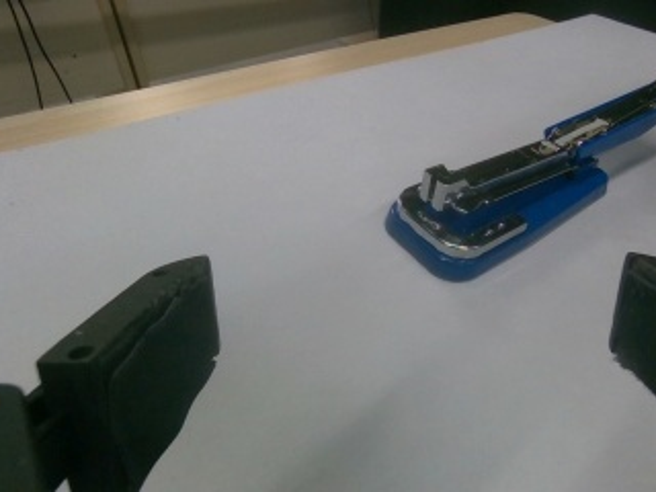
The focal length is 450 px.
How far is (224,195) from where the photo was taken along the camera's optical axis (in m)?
0.25

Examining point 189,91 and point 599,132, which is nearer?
point 599,132

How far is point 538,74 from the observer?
14.65 inches

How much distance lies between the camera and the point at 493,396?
159mm

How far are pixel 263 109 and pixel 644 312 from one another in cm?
28.5

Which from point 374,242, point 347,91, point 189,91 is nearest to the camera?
point 374,242

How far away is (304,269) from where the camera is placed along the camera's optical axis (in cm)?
20.7

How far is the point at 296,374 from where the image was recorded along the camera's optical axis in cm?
16.8

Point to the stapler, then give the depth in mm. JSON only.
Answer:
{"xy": [509, 201], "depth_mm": 214}

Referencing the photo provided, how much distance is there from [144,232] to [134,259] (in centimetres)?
1.8

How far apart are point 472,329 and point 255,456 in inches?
3.80

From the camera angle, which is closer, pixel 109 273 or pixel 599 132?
pixel 109 273

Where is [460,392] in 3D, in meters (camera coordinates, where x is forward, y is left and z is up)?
(0.160, -0.049, -0.054)

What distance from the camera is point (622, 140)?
0.25 m

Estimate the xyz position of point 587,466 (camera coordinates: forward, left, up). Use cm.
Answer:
(13.9, -8.6, -7.3)

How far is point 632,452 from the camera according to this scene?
142 mm

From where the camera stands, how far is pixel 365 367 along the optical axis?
0.17 m

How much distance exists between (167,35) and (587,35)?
1191 millimetres
